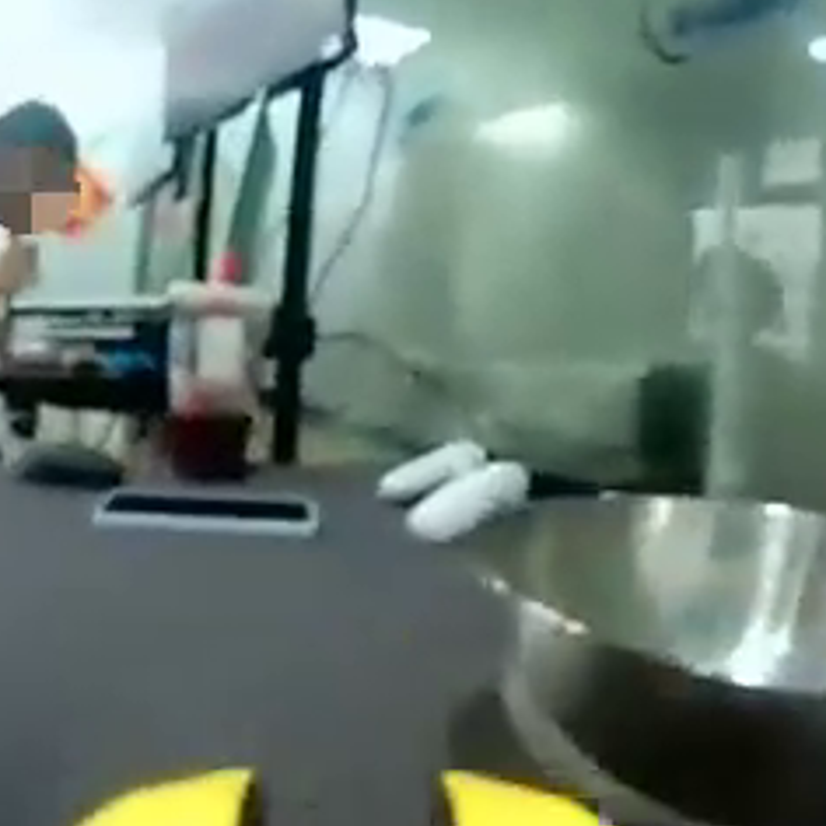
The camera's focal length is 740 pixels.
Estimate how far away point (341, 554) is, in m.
0.50
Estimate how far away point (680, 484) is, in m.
0.74
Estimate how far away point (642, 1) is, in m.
0.71
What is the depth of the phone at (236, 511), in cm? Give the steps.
Real size ≈ 17.2 cm
Edges: (100, 503), (320, 516)
Size in the image = √((320 - 100)² + (516 - 503)²) = 220 px
Depth = focal length · real size / size in the image = 740 · 17.2 / 220 = 57.9 cm
